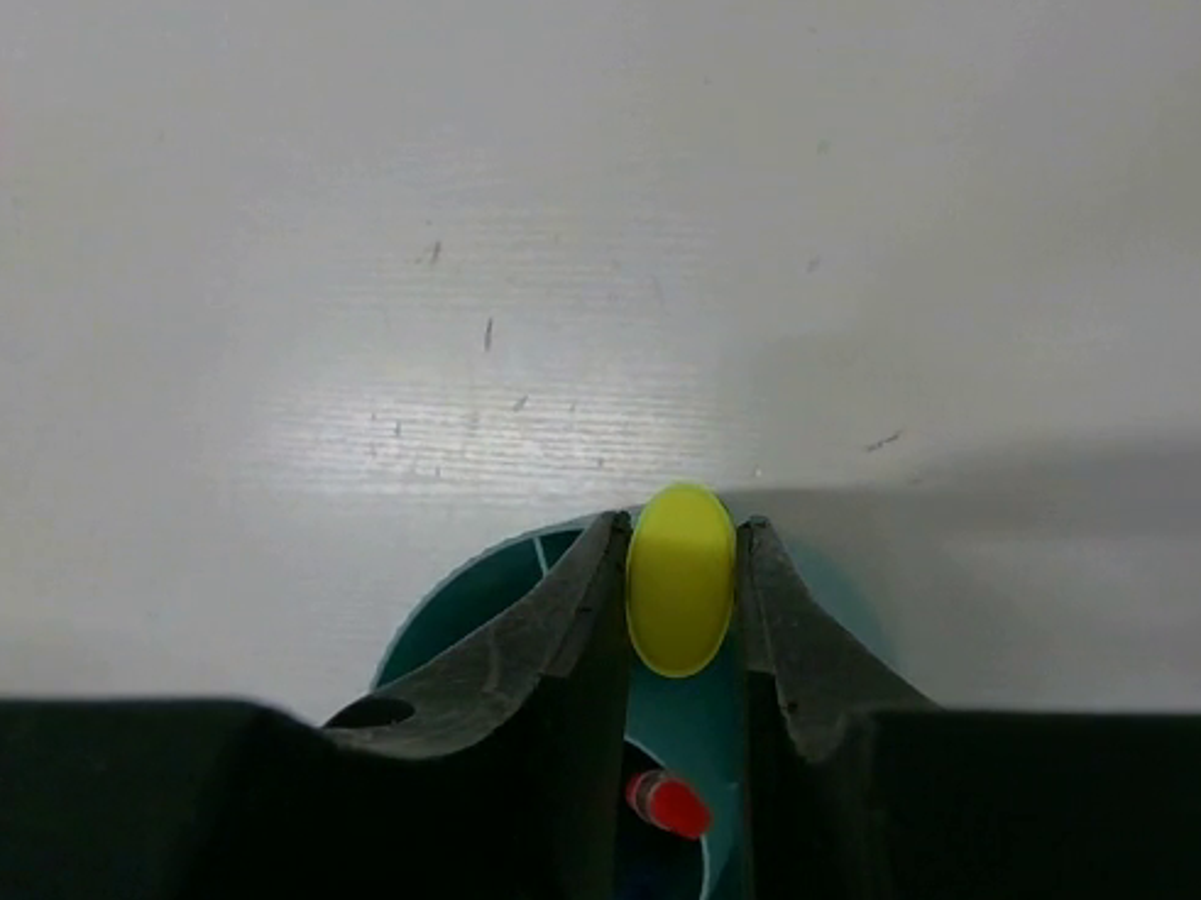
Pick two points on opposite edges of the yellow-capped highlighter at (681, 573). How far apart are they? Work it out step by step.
Real size ≈ 2.8 cm
Opposite edges: (681, 485), (681, 676)
Size in the image = 676 - 485 = 191 px
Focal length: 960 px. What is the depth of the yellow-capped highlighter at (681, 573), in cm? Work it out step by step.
Depth = focal length * real size / size in the image = 960 * 2.8 / 191 = 14.1 cm
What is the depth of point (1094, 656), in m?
0.309
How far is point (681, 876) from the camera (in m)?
0.228
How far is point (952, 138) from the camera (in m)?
0.318
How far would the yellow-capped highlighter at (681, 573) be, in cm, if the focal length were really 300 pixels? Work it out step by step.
Depth = focal length * real size / size in the image = 300 * 2.8 / 191 = 4.4 cm
